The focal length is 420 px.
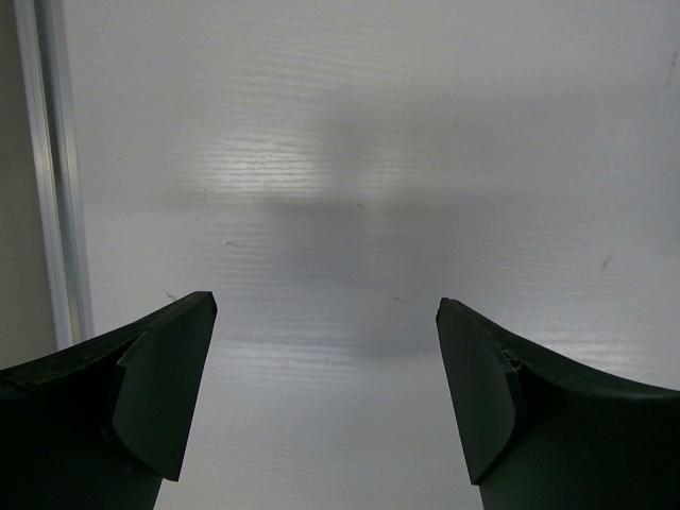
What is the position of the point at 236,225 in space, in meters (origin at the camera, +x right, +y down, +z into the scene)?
(-0.056, -0.018, 0.227)

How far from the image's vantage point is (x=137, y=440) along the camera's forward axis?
0.311 feet

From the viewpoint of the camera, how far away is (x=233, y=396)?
24.9 centimetres

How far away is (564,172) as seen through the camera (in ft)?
0.724

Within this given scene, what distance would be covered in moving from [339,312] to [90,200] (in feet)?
0.489

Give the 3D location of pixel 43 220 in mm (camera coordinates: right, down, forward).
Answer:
(-166, -21, 231)

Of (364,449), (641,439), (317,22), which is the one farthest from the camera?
(364,449)

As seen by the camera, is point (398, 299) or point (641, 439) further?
point (398, 299)

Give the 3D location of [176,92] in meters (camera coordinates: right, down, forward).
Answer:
(-0.083, -0.085, 0.212)

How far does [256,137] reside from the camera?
0.217 m

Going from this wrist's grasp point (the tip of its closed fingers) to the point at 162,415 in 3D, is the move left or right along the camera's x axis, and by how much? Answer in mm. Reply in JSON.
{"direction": "left", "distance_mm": 40}

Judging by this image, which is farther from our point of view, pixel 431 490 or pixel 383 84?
pixel 431 490

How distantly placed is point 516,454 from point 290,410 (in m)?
0.189

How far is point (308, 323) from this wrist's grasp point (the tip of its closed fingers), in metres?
0.093

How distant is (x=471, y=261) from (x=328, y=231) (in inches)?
3.17

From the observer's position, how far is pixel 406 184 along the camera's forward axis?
0.222m

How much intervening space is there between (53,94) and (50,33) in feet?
0.094

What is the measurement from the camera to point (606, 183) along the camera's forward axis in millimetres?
222

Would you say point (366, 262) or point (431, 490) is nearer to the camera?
point (366, 262)

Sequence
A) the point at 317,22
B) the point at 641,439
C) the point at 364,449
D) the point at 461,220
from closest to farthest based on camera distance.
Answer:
1. the point at 641,439
2. the point at 317,22
3. the point at 461,220
4. the point at 364,449

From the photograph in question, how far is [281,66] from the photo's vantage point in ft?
0.686

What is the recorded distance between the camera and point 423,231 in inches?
8.96

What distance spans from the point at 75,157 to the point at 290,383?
17.1cm

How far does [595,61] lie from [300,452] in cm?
27.3

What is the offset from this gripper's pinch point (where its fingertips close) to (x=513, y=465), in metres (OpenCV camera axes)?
(0.041, 0.025, -0.065)

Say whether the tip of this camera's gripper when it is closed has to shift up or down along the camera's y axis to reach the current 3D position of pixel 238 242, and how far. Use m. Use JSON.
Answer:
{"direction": "up", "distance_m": 0.025}

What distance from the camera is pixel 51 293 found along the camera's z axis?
0.788 feet
